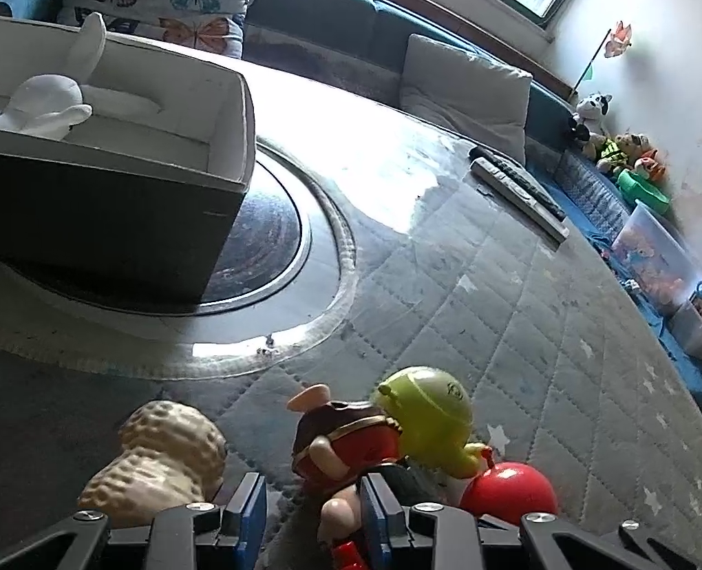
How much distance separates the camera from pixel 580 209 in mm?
2155

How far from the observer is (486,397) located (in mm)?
317

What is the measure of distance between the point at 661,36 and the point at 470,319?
102.37 inches

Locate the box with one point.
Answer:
(36,203)

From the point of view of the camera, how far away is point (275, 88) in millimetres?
570

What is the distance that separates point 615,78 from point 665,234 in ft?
3.592

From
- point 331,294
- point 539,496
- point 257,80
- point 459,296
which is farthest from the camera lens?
point 257,80

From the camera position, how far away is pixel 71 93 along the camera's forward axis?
272mm

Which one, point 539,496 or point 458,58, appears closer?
point 539,496

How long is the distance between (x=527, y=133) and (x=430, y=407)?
7.495ft

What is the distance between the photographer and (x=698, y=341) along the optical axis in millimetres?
1582

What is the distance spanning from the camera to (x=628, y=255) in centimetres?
182.9

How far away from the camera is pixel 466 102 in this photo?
1.975 m

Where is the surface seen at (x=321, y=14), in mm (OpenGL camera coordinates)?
(-94, 1032, -1748)

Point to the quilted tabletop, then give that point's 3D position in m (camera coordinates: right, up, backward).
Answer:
[552, 320], at (0.187, -0.028, -0.450)

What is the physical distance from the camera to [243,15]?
150.6cm

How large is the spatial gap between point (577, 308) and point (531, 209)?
0.589 feet

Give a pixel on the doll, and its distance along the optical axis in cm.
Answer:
(345, 451), 18.9 cm

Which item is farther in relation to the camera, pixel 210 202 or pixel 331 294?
pixel 331 294

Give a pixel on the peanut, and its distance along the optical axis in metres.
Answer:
(160,465), 0.151 metres

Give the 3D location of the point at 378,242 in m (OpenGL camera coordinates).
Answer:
(0.021, 0.033, -0.396)
